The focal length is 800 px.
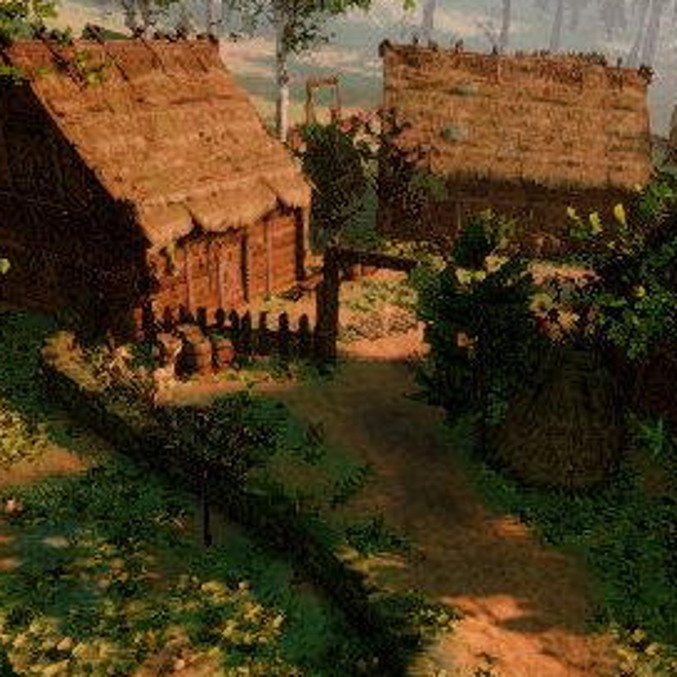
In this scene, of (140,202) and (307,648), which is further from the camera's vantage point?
(140,202)

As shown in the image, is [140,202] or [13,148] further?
[13,148]

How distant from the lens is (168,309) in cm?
2503

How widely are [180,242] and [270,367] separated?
4.92 m

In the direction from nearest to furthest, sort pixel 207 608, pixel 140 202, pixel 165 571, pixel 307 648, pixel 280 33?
1. pixel 307 648
2. pixel 207 608
3. pixel 165 571
4. pixel 140 202
5. pixel 280 33

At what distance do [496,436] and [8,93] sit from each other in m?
17.0

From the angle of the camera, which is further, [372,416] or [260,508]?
[372,416]

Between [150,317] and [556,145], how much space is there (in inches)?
813

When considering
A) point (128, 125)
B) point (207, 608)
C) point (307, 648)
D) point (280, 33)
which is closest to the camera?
point (307, 648)

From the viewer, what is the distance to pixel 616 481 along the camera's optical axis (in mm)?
18754

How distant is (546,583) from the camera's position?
15729 millimetres

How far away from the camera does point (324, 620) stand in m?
14.7

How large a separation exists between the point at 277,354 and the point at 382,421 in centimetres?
486

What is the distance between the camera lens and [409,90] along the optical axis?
37.2 metres

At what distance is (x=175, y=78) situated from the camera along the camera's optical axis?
2844cm

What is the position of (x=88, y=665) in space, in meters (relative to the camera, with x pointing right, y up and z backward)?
(-4.12, -5.59, -13.95)

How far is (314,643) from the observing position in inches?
560

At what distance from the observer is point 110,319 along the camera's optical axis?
2483 cm

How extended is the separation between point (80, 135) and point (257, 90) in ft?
170

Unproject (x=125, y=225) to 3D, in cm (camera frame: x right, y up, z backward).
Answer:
(-572, 304, -2451)

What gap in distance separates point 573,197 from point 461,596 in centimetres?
2527

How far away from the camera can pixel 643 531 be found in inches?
665

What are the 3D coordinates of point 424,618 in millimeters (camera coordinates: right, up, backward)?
(1662, -5352, -14659)
